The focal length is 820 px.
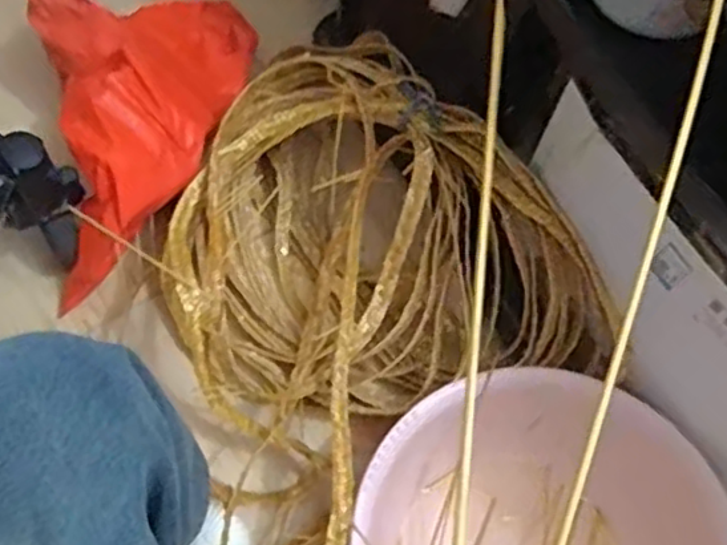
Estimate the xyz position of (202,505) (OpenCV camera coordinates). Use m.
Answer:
(-0.139, 0.201, 0.683)

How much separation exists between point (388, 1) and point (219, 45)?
0.668 feet

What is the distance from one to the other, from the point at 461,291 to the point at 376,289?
3.42 inches

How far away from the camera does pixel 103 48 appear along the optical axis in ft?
2.79

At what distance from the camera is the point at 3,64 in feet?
3.29

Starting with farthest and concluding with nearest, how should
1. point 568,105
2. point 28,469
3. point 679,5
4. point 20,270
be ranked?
point 20,270
point 568,105
point 679,5
point 28,469

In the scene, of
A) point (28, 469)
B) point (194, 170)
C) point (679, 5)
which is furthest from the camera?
point (194, 170)

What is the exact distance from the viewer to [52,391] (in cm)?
34.8

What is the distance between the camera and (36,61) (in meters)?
1.02

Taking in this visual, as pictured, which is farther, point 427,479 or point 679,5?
point 427,479

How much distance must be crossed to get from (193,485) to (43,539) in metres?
0.31

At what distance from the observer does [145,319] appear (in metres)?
0.93

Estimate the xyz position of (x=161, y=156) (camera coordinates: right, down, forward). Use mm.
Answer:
(-208, -119, 833)

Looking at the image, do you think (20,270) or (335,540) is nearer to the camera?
(335,540)

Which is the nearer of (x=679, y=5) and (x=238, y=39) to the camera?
(x=679, y=5)

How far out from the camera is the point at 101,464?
348mm

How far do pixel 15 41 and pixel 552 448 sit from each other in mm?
804

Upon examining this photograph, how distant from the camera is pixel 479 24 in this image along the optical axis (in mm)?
799

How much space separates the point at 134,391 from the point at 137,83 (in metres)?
0.54

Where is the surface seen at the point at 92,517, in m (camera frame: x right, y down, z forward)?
(-0.120, 0.109, 0.348)

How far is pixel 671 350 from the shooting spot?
2.642 feet

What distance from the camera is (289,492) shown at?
85.1 cm

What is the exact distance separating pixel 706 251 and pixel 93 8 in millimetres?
645
